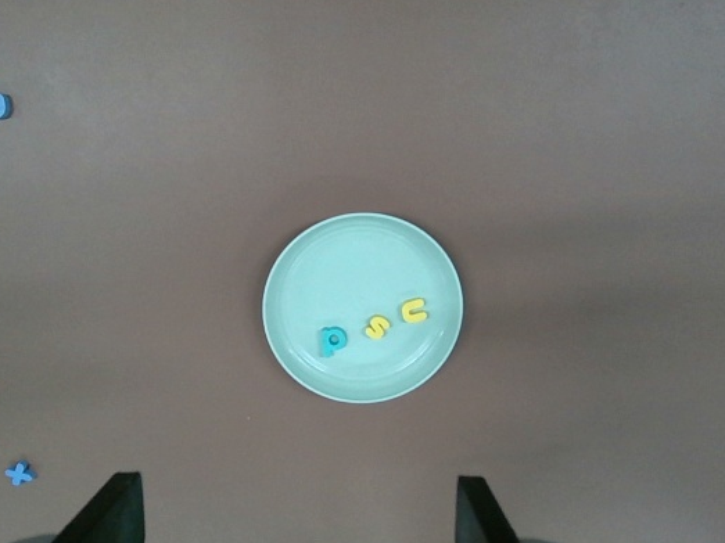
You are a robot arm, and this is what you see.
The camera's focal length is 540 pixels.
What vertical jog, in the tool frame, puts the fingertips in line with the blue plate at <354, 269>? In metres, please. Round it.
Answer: 0.04 metres up
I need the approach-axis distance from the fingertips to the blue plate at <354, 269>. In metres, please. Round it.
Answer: roughly 0.39 metres
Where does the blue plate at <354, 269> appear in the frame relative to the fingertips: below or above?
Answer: above
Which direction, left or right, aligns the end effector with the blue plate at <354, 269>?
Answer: right
